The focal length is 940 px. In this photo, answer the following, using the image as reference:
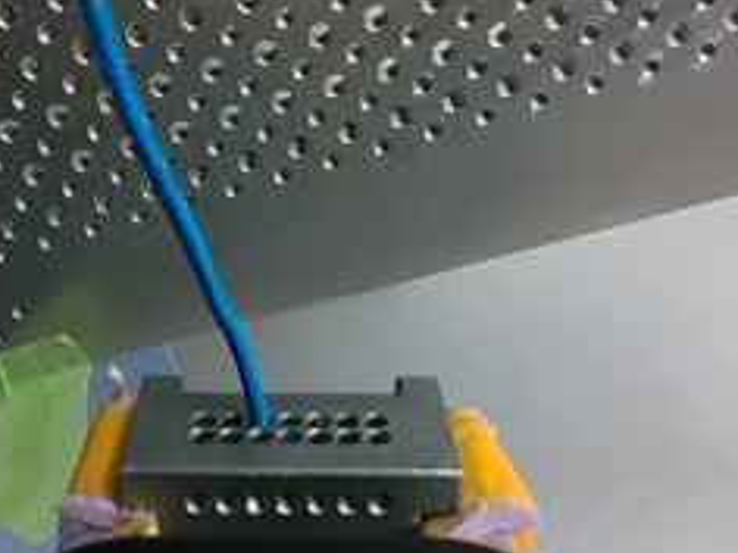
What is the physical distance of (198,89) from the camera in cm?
33.2

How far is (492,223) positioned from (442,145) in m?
0.043

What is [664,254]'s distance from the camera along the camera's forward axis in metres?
0.457

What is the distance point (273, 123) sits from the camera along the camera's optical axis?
0.345m

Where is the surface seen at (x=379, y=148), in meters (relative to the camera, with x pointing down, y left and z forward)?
(-0.049, -0.004, 0.360)

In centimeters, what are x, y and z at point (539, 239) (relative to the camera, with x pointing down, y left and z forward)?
(-1.5, -6.9, 39.0)

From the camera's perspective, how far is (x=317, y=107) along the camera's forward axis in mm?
343

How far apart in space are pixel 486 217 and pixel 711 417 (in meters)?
0.233

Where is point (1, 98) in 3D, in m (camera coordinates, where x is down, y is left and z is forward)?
(-0.063, 0.130, 0.326)

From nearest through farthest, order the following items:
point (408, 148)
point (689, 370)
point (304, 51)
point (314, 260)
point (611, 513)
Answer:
point (304, 51) < point (408, 148) < point (314, 260) < point (689, 370) < point (611, 513)

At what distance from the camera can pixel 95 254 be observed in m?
0.372

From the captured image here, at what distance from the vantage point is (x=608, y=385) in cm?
50.9

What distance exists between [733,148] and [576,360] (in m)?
0.154

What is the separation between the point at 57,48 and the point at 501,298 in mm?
242

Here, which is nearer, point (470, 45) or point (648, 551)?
point (470, 45)

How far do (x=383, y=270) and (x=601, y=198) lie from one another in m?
0.090

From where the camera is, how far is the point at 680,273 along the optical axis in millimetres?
466

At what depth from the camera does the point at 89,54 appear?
1.066ft

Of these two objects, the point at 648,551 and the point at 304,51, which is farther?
the point at 648,551

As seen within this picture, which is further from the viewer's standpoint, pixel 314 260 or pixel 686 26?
pixel 314 260

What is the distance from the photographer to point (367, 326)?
46.6cm

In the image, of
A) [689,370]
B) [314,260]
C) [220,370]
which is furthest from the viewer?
[689,370]

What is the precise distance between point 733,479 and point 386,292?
272 mm
